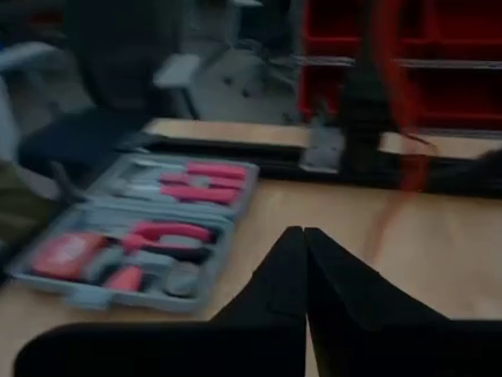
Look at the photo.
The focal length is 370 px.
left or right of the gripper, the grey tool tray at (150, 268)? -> Left
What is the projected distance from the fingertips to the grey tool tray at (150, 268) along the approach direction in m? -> 0.231 m
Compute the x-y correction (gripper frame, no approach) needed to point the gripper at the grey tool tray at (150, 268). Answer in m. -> Left 0.137 m / down 0.159 m
